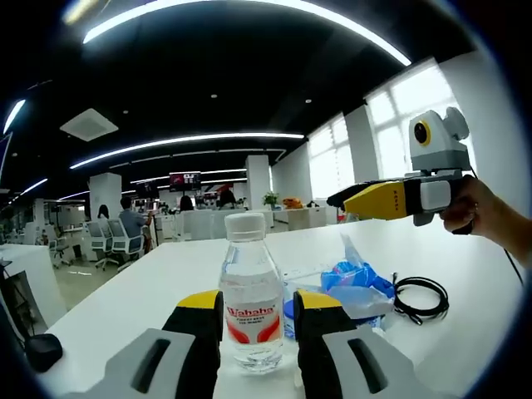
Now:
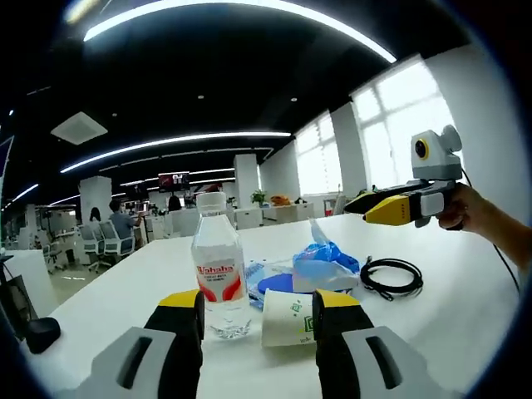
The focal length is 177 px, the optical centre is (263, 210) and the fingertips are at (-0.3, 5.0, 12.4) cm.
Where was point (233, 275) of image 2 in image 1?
[273, 316]
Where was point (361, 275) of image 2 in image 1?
[394, 299]
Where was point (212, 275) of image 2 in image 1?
[247, 318]
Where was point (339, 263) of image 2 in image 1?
[376, 287]
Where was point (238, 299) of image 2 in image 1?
[275, 339]
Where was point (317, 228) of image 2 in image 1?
[351, 246]
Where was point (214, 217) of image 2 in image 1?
[247, 244]
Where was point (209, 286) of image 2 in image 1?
[243, 328]
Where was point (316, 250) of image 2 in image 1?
[353, 273]
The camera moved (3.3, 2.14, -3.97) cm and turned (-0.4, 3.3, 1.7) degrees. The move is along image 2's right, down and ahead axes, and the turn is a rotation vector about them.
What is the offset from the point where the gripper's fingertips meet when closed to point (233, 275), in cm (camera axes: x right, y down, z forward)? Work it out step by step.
In image 1: (273, 316)
Lens distortion: too large to triangulate
Depth by eye ~ 16.6 cm
Right of the camera ~ -3.0 cm
Down from the camera ~ 6.5 cm
Offset = (right, down, depth) - fingertips = (-3.0, 6.5, 16.6) - (-0.3, 5.0, 12.4) = (-2.7, 1.5, 4.2) cm
If I closed now, would that point be between the fingertips? no
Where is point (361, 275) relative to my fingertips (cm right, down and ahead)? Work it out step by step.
In image 1: (394, 299)
Lens distortion: too large to triangulate
Depth by eye ~ 28.0 cm
Right of the camera ~ 18.3 cm
Down from the camera ~ 12.3 cm
Offset = (right, down, depth) - fingertips = (18.3, 12.3, 28.0) - (-0.3, 5.0, 12.4) = (18.6, 7.3, 15.6) cm
If I closed now, would that point be between the fingertips? no
